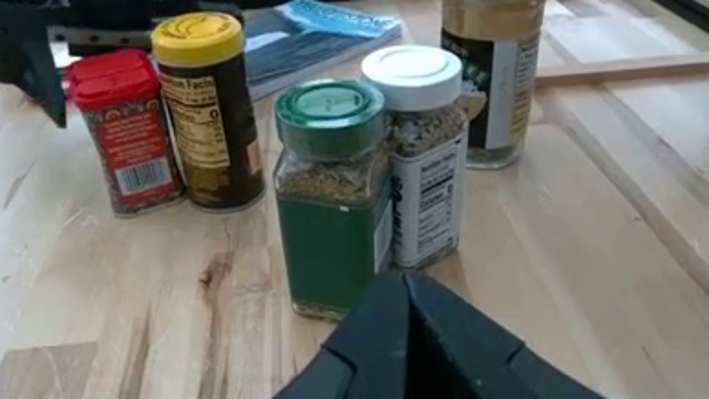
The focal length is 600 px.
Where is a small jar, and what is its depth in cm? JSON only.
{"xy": [415, 72], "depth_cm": 25.7}
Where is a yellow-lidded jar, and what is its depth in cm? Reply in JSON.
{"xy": [196, 41], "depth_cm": 29.5}
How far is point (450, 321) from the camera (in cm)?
8.3
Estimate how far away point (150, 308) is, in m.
0.298
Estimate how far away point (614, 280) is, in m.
0.297
